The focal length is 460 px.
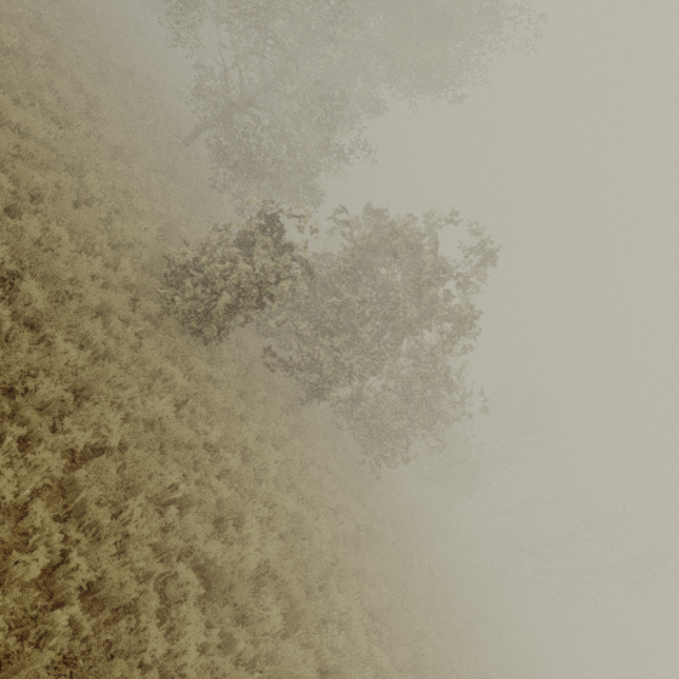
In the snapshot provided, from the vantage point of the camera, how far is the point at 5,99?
8.83 meters

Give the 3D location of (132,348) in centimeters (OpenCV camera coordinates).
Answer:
(-414, 19, 881)

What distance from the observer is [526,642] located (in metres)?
30.2

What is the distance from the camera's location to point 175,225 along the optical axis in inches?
556

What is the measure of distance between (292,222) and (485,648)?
112 feet

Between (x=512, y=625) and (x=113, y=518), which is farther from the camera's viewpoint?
(x=512, y=625)

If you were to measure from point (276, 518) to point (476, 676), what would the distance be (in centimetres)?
1212

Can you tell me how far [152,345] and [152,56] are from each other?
30407 millimetres

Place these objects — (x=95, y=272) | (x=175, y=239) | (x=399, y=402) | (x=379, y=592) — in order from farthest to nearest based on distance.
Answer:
(x=399, y=402) → (x=175, y=239) → (x=379, y=592) → (x=95, y=272)

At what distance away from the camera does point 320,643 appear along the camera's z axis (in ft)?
27.5

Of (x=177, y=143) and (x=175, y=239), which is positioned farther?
(x=177, y=143)

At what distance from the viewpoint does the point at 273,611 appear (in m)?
7.22

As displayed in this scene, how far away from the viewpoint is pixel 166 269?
35.7 feet

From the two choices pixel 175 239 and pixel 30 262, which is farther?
pixel 175 239

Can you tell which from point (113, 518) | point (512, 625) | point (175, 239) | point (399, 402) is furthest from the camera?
point (512, 625)

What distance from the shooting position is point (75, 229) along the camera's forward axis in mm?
8808

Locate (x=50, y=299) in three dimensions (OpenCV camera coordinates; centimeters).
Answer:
(-463, -63, 705)

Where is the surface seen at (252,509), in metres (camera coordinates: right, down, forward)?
(-1.75, 3.38, 8.76)

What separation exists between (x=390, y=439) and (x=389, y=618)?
6.40 m

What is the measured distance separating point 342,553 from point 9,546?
888 centimetres

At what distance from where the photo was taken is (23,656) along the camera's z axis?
12.4 feet

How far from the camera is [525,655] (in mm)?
27561

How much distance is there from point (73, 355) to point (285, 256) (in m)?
6.04
